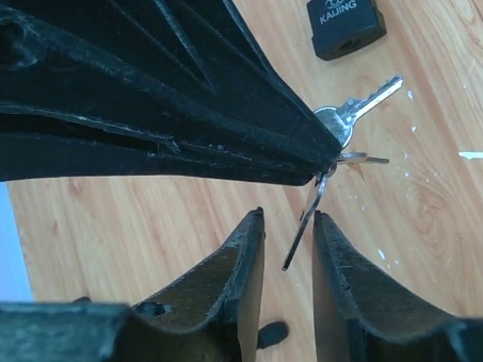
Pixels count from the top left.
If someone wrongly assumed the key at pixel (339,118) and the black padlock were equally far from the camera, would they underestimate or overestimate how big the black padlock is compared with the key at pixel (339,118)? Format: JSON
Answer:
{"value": "underestimate"}
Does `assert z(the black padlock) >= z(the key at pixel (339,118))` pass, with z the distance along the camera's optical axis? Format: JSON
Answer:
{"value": "yes"}
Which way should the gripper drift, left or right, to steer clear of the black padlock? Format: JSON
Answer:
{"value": "left"}
